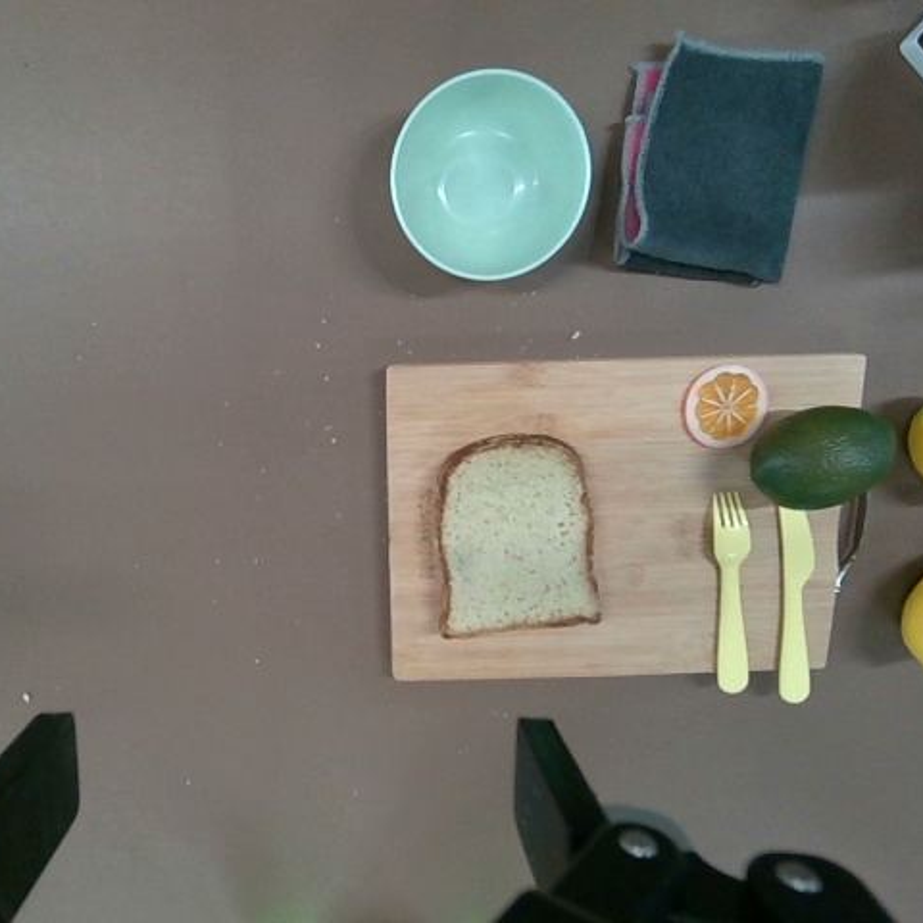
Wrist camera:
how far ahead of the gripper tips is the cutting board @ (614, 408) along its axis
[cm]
About 36.0 cm along the axis.
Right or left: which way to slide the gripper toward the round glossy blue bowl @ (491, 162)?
That's right.
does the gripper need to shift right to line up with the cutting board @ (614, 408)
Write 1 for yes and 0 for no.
1
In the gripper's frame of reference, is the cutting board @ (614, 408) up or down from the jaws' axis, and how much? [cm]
Shift 5.7 cm up.
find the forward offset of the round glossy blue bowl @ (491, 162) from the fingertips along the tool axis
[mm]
Roughly 341 mm.
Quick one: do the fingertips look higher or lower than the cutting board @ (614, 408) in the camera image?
In the camera image, the fingertips appear lower than the cutting board @ (614, 408).
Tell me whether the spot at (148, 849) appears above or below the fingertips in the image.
The spot at (148, 849) appears below the fingertips in the image.
